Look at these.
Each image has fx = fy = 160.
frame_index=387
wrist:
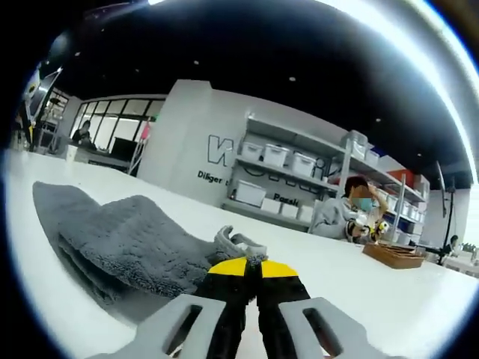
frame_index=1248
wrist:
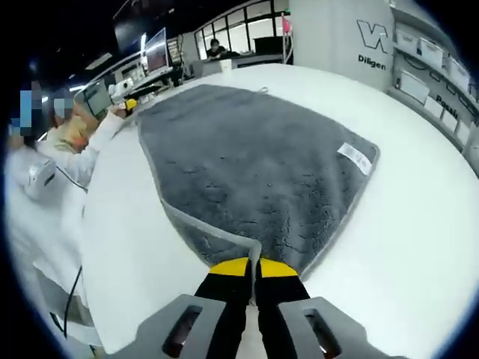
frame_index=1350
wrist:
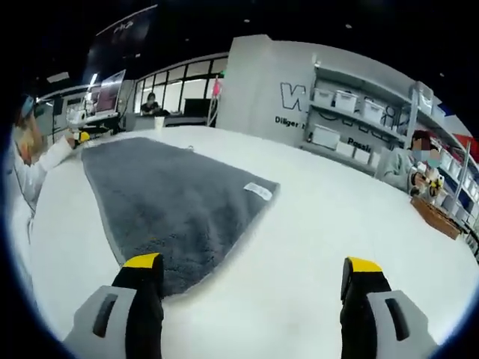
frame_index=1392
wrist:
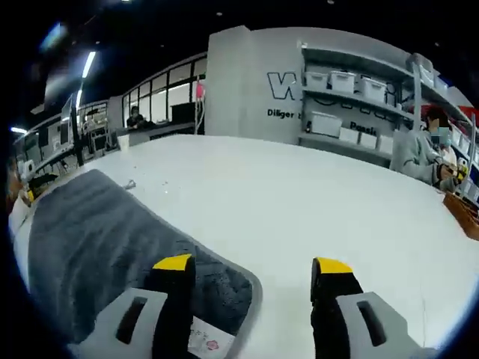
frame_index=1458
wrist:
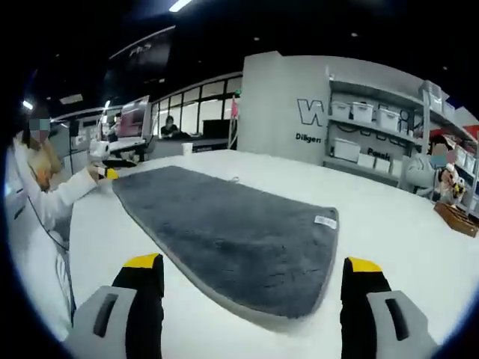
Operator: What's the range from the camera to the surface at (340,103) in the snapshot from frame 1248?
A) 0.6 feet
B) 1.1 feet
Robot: B
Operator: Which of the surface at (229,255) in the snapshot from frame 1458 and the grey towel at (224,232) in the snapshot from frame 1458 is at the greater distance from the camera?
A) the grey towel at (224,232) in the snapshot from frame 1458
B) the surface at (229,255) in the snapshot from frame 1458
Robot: A
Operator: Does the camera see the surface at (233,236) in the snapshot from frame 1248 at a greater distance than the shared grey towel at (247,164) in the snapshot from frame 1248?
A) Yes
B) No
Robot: B
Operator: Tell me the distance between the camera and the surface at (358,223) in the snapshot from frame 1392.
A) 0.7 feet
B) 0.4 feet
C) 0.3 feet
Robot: A
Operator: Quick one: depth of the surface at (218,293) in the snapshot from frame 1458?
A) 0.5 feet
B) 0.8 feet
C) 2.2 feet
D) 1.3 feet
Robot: A
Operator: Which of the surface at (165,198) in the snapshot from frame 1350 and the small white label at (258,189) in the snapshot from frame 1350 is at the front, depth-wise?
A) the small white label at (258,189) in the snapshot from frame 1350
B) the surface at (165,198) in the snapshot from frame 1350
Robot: B
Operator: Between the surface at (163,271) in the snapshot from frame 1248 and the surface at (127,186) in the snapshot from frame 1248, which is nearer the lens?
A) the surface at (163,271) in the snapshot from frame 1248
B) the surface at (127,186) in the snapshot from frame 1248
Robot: A
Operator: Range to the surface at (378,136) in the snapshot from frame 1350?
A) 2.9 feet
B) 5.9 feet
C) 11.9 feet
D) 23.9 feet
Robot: B
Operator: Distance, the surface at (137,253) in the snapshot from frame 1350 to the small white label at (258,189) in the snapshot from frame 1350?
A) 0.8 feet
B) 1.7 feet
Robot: A
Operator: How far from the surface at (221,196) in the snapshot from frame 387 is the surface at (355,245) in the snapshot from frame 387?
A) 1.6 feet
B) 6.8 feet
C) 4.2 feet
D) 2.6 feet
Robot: B
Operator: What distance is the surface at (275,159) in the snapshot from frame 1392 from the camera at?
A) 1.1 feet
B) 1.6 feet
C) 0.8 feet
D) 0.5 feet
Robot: B
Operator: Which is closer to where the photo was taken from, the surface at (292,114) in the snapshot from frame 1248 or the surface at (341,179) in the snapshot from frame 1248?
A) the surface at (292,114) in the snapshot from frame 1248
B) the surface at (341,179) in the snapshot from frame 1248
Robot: B
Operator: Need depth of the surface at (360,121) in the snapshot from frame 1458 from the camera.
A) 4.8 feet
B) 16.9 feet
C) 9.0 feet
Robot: A
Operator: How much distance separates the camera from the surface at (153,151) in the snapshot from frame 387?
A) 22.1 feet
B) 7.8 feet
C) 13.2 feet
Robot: B
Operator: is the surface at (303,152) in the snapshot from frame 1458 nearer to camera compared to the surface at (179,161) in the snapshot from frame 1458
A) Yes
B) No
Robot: B
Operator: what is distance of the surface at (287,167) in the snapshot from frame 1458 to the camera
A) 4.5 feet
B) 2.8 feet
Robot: B
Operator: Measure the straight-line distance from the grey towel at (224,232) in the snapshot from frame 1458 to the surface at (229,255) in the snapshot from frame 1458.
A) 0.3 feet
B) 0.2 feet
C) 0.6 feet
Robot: B
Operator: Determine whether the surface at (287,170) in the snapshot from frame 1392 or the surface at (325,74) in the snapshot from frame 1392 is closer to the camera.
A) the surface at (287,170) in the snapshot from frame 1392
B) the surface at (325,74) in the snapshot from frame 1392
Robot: A
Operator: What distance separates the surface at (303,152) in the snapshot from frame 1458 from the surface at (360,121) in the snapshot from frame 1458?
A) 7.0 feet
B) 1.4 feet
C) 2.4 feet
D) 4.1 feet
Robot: D
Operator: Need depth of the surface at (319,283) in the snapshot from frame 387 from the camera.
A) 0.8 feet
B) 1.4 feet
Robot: A
